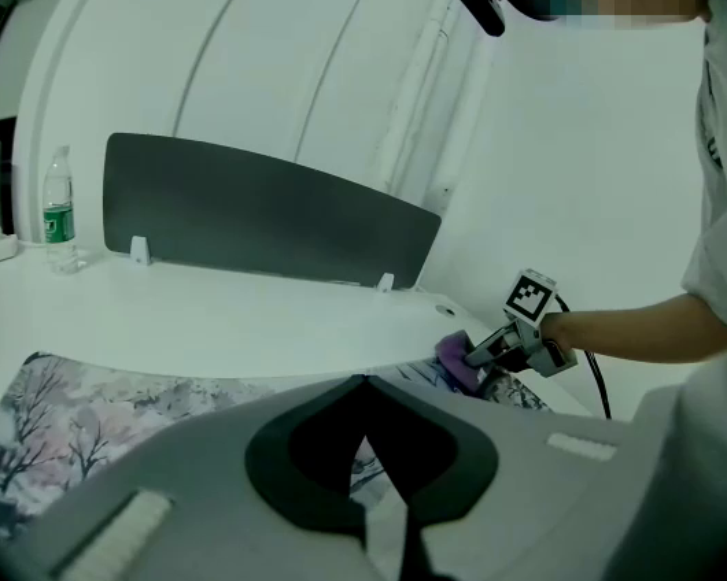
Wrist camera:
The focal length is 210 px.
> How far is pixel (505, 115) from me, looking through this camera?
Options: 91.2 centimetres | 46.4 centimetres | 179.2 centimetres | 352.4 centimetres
46.4 centimetres
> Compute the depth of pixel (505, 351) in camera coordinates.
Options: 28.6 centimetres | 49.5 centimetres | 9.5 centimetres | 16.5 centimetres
28.6 centimetres
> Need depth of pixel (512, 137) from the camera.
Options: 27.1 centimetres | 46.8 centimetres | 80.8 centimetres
46.8 centimetres
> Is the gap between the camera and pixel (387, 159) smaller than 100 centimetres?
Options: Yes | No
Yes
